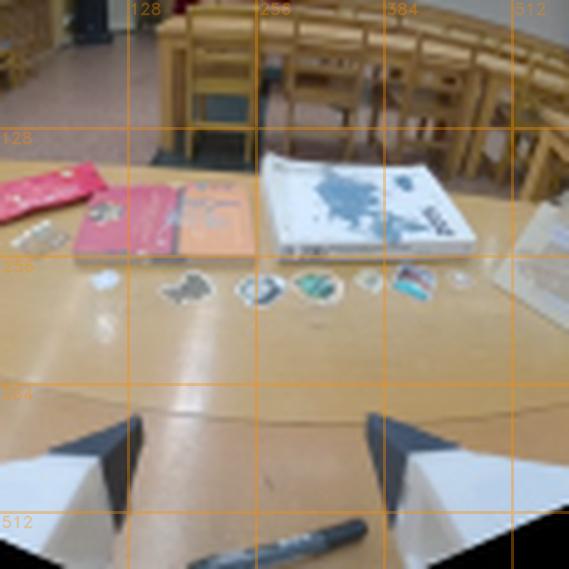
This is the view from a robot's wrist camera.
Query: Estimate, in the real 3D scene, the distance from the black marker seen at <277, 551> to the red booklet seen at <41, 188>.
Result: Looks like 0.596 meters.
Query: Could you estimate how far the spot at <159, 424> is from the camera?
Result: The depth is 0.353 meters.
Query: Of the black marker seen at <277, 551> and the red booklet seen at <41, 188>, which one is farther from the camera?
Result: My answer is the red booklet.
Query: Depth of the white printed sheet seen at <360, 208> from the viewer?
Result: Around 0.588 meters.
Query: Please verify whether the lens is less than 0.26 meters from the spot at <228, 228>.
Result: no
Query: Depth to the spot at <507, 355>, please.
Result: About 0.449 meters from the camera.
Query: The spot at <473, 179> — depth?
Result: Approximately 2.442 meters.
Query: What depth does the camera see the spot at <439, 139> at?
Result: 2.608 meters or so.
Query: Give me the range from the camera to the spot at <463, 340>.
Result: The spot at <463, 340> sits about 0.462 meters away.
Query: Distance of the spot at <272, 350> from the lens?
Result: I'd say 0.432 meters.
